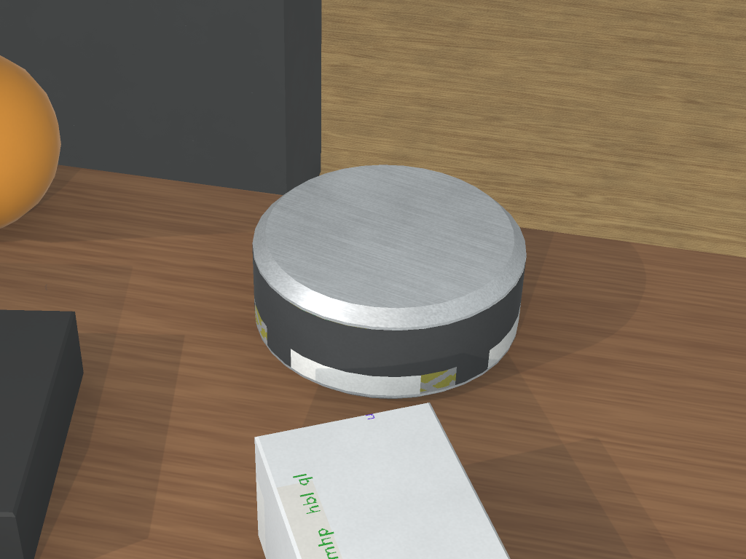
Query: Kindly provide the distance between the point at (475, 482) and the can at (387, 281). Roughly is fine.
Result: 6 cm
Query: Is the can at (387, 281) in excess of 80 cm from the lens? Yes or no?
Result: no
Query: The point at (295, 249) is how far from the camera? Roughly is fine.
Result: 40 cm
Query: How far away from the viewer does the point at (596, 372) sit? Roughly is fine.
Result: 41 cm
